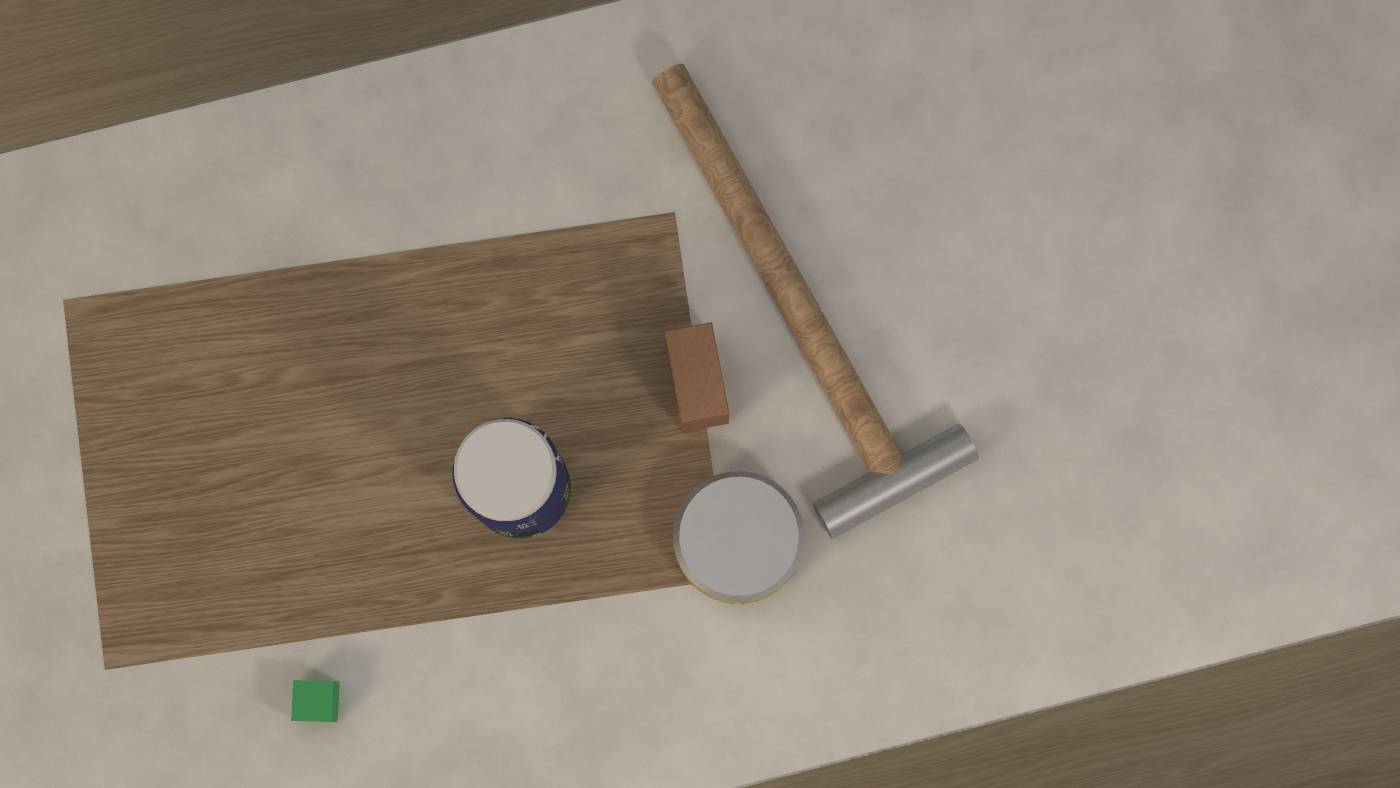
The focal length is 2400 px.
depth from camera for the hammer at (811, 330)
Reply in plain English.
The camera is separated from the hammer at (811, 330) by 1.57 m.
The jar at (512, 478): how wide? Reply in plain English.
The real-world width of the jar at (512, 478) is close to 0.06 m.
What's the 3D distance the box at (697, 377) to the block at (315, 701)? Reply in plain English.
The box at (697, 377) and the block at (315, 701) sit about 0.32 m from each other.
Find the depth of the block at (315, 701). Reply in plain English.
The camera sees the block at (315, 701) at a depth of 1.54 m.
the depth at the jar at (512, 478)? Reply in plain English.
From where the picture was taken, the jar at (512, 478) is about 1.45 m away.
